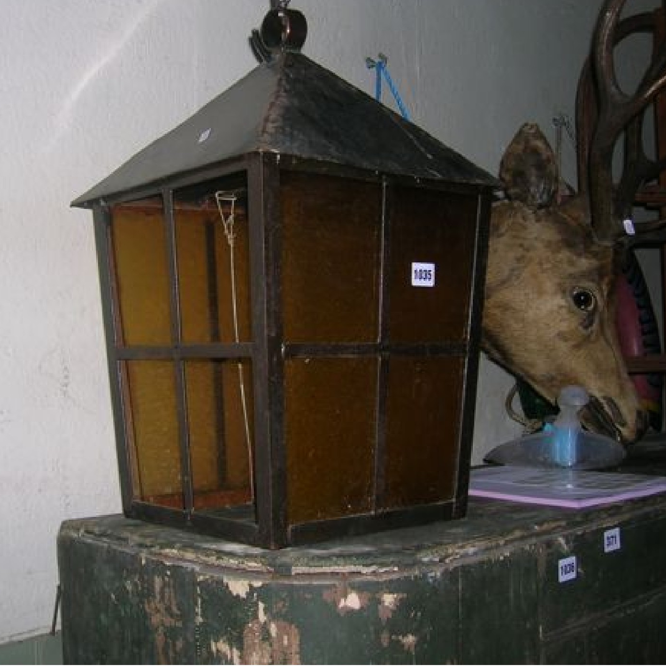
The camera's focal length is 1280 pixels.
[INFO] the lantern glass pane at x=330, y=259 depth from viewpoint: 4 ft
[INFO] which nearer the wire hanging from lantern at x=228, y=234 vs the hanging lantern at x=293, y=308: the hanging lantern
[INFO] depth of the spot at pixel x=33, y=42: 5 ft
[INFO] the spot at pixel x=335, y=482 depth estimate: 4 ft
